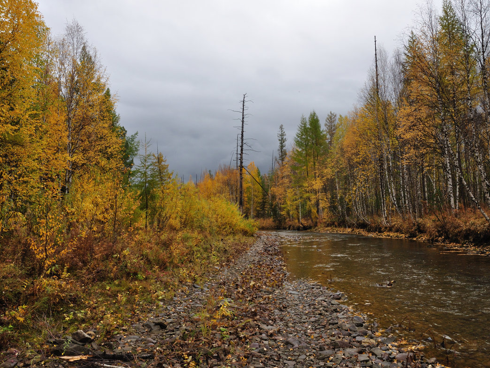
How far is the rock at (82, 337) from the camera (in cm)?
440.6
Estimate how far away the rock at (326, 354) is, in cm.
462.9
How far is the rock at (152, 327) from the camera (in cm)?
537.9
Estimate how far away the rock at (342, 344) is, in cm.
492.2
